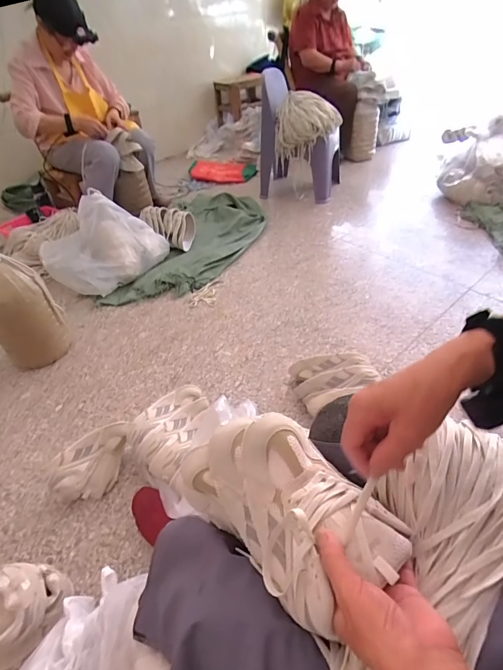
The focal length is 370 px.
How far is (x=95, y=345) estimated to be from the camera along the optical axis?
50.60 inches

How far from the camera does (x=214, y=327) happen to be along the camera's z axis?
1297 mm

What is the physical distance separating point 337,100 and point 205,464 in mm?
2292

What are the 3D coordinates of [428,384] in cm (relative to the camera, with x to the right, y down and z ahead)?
(14.4, 4.0, 30.1)

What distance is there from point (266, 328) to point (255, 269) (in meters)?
0.381

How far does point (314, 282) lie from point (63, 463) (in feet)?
3.396

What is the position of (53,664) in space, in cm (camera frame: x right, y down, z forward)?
(-26.6, 44.3, 49.7)

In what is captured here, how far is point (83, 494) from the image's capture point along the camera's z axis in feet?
2.754

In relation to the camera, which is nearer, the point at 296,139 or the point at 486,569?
the point at 486,569

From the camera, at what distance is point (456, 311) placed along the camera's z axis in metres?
1.265

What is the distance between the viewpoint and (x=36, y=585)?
0.668 meters

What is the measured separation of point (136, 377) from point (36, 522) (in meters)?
0.446

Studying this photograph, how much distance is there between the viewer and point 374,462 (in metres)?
0.331

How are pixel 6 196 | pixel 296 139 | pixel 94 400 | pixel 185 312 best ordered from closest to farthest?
pixel 94 400 → pixel 185 312 → pixel 296 139 → pixel 6 196

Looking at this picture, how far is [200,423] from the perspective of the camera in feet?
2.963

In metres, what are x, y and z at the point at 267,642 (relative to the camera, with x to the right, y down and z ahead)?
(0.015, 0.279, 0.335)

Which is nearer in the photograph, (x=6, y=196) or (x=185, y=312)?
(x=185, y=312)

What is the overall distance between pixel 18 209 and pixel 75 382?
1.571 metres

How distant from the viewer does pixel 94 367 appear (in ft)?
3.921

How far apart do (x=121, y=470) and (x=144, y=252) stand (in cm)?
93.9

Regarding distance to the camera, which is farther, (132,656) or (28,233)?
(28,233)

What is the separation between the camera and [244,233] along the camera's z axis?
1.819 metres

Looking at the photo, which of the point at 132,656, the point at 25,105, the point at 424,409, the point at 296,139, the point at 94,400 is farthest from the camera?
the point at 296,139
